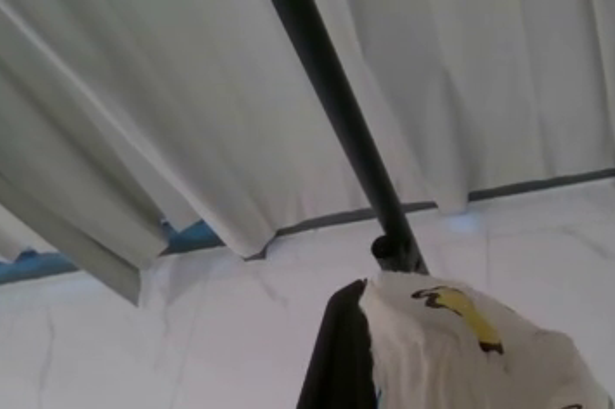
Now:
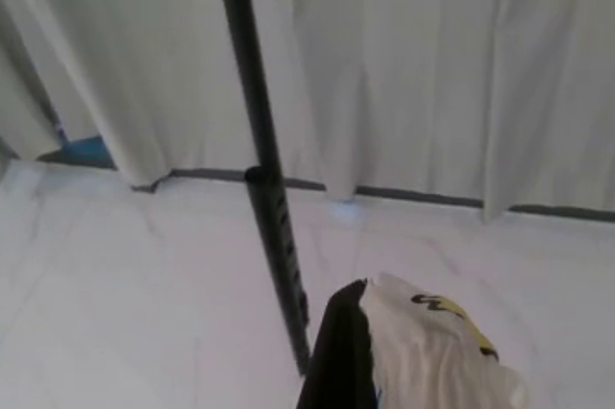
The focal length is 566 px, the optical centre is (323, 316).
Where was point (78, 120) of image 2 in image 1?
[180, 211]
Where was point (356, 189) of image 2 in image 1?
[468, 197]
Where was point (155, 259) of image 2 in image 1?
[282, 324]
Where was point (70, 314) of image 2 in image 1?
[217, 399]
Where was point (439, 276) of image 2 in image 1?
[587, 265]
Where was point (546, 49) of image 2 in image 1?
out of view
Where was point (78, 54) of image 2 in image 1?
[165, 152]
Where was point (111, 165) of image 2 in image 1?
[219, 242]
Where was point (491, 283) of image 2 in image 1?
out of view
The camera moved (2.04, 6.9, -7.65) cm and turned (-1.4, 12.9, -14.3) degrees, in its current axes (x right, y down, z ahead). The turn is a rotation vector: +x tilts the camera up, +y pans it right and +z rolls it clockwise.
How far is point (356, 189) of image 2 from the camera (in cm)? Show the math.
In image 1: (468, 197)
Lens distortion: small
With the camera's turn undone = (468, 197) rotated by (1.4, -12.9, 14.3) degrees = (365, 210)
Parallax in y = 210 - 189 = 21 px
Pixels from centre = 210 - 316 = -106 px
Depth = (focal length * move down - pixels from centre * move ahead) / parallax = (566 * 6.9 - (-106) * (-7.65)) / 21 = (3905.4 - 810.9) / 21 = 3094.5 / 21 = 147.4 cm
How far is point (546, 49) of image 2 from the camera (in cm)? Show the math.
In image 1: out of view, so can't triangulate
Estimated depth ≈ 112.1 cm
